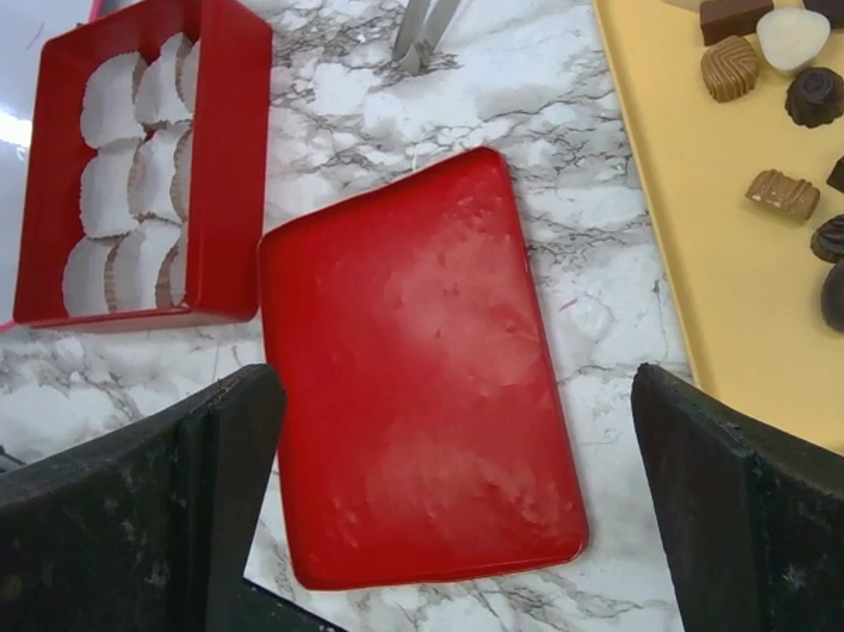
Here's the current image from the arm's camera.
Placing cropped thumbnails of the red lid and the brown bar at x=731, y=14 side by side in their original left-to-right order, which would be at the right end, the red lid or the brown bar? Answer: the brown bar
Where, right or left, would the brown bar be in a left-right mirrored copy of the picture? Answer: left
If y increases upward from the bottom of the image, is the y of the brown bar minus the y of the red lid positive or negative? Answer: positive
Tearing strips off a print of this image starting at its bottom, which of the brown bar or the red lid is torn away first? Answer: the red lid
